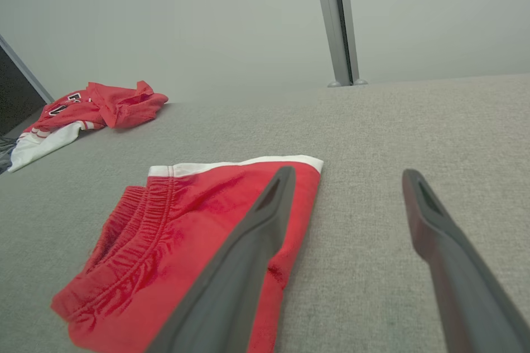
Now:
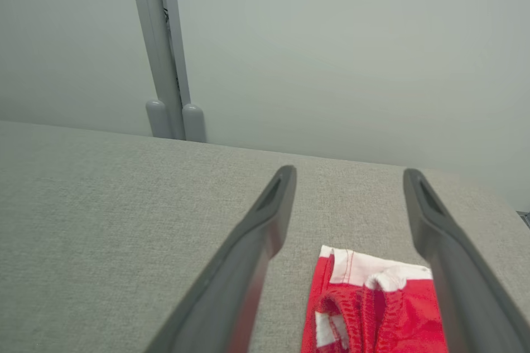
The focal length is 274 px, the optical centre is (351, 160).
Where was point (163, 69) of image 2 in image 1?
[339, 54]
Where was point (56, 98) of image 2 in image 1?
[268, 96]
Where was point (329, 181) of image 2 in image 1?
[519, 81]
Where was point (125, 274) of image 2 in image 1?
[405, 133]
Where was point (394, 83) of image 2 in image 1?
out of view
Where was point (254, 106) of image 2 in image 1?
[410, 68]
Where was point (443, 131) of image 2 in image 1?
out of view
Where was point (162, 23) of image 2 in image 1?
[338, 16]
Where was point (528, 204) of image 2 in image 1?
out of view
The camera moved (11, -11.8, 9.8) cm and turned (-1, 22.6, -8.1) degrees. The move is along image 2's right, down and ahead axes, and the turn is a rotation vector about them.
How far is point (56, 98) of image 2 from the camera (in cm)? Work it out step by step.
Match in image 1: (268, 96)
Lens distortion: too large to triangulate
Depth by eye: about 51.5 cm
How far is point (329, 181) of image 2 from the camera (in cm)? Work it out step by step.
Match in image 1: (519, 81)
Lens distortion: small
With the camera's turn undone = (519, 81) rotated by (1, -22.6, 8.1) degrees = (403, 102)
Shift in y = 102 - 181 = -79 px
Pixels from centre = 102 - 160 = -58 px
Depth = (focal length * move down - pixels from centre * move ahead) / shift = (274 * (-11.8) - (-58) * 9.8) / (-79) = (-3233.2 - (-568.4)) / (-79) = -2664.8 / (-79) = 33.7 cm
